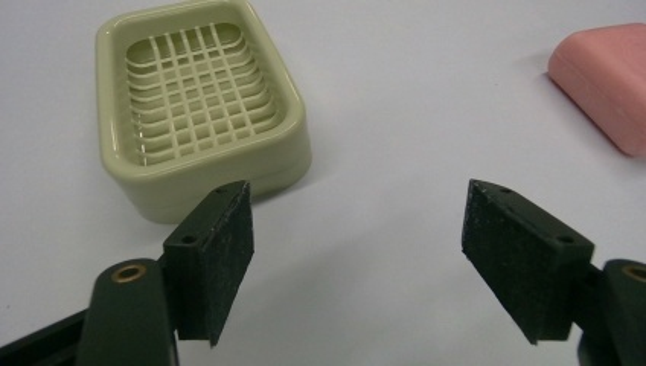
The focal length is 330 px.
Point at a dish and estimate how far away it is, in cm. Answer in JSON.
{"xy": [206, 115], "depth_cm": 16.1}
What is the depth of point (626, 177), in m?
0.162
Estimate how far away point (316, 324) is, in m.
0.126
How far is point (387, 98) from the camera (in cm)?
19.3
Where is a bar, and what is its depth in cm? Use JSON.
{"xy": [605, 81], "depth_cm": 16.8}
